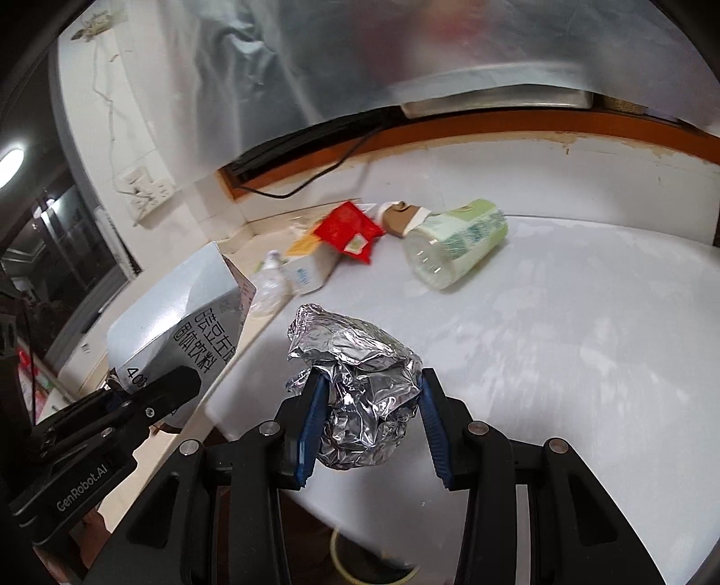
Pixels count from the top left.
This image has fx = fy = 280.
[request] Estimate the camera's range to pixel (x=479, y=215).
(A) 279 millimetres
(B) 132 millimetres
[reply] (A) 279 millimetres
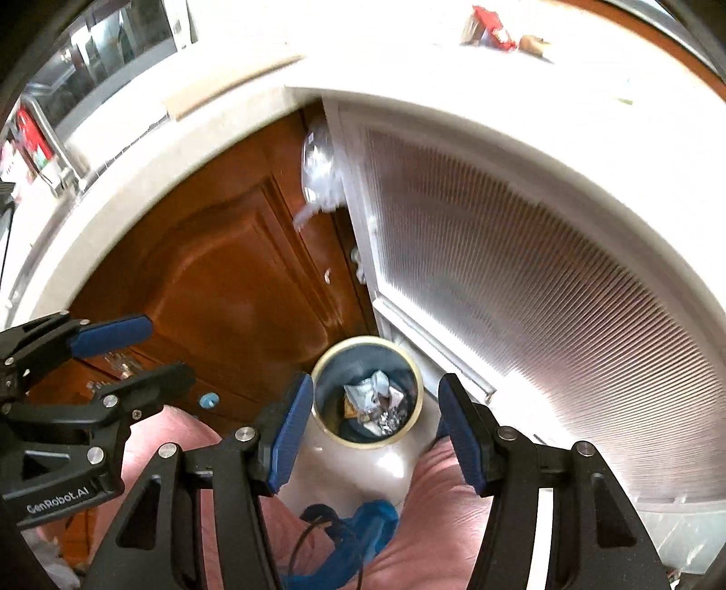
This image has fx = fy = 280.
[request] Estimate the camera's range to pixel (x=302, y=169).
(A) 651 millimetres
(B) 155 millimetres
(C) 1334 millimetres
(D) 317 millimetres
[reply] (D) 317 millimetres
